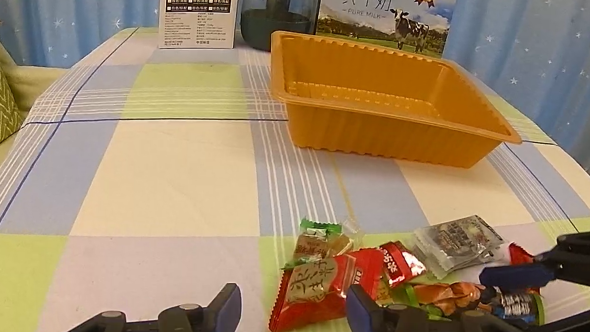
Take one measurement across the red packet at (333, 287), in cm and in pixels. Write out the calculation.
Actual span: about 6.3 cm
Opposite edges: (275, 303), (379, 275)
Span in pixels = sqrt((379 - 275)^2 + (303 - 275)^2) = 108 px
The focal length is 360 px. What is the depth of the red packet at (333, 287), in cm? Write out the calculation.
Depth = focal length * actual span / span in pixels = 360 * 6.3 / 108 = 21.0 cm
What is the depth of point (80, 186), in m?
0.268
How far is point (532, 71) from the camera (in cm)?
77.8
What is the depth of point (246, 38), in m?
0.576
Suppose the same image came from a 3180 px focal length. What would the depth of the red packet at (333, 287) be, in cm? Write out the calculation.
Depth = focal length * actual span / span in pixels = 3180 * 6.3 / 108 = 185.5 cm
